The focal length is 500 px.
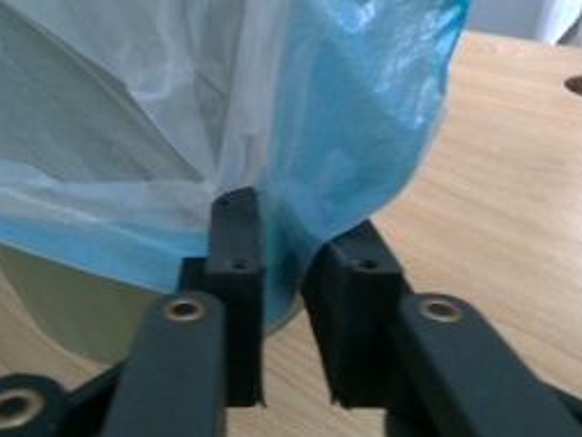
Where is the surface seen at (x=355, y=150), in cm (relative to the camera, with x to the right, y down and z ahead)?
(1.0, -1.1, 8.5)

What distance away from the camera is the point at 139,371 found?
58mm

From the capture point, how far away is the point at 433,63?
82 mm

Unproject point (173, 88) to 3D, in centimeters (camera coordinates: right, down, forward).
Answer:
(-2.9, -3.2, 11.9)

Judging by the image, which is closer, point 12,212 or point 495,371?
point 495,371

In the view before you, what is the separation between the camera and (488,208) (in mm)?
290

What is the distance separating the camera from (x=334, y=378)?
0.084 meters

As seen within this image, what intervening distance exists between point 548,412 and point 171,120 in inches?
3.84

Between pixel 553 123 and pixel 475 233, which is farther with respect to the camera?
pixel 553 123

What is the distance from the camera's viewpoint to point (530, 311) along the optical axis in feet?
0.759

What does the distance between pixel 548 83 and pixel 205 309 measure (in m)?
0.425

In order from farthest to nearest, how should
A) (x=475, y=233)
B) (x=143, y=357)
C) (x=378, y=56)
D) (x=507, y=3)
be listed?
(x=507, y=3), (x=475, y=233), (x=378, y=56), (x=143, y=357)

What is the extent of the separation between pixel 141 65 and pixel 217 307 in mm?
76

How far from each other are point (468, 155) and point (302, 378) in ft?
0.652

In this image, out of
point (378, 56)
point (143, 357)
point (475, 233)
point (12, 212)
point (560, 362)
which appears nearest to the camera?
point (143, 357)

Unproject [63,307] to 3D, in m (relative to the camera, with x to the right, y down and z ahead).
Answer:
(-0.091, 0.035, 0.192)

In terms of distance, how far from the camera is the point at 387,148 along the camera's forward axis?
0.273 feet

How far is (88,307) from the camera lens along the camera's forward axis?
7.32 inches

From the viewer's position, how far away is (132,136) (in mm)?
130

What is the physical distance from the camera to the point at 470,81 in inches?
16.60

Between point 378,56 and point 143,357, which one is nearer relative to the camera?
point 143,357

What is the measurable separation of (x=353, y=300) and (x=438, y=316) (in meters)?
0.012

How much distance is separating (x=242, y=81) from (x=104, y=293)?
113 millimetres
